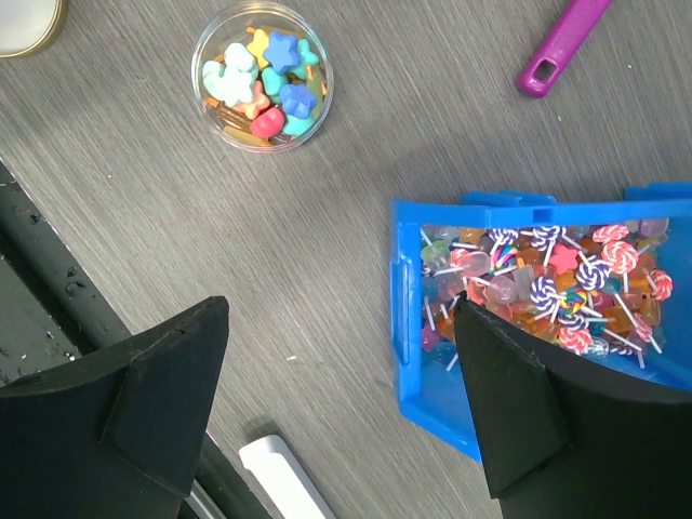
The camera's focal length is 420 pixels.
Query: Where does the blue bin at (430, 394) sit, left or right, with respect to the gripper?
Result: right
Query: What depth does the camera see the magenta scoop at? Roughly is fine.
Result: 29 centimeters
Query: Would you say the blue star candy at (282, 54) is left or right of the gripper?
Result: left
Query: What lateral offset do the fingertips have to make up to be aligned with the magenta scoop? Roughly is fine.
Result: 14 centimeters to the right
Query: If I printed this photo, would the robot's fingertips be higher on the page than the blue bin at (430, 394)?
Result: yes
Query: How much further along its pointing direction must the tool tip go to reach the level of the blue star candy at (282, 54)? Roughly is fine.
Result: 17 centimeters
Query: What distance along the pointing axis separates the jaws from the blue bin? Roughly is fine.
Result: 4 centimeters
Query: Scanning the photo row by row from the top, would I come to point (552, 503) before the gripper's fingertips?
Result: no
